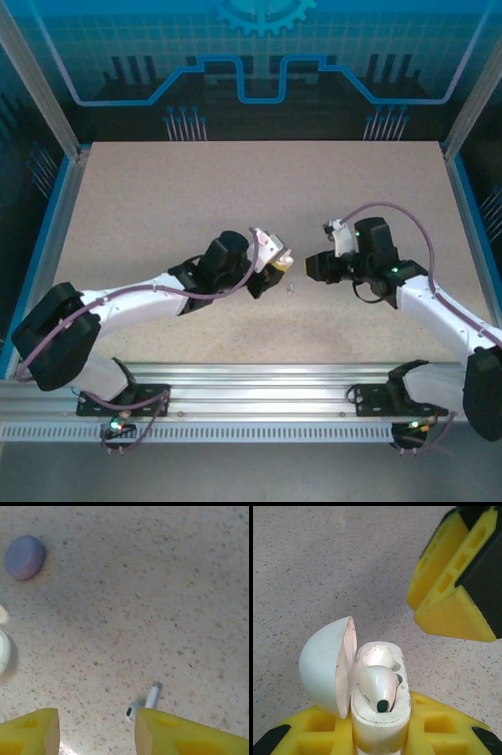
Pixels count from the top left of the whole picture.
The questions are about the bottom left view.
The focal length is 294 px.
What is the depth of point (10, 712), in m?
0.28
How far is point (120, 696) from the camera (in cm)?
22.7
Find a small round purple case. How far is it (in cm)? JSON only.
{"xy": [25, 556], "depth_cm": 30.6}
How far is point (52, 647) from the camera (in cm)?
27.7
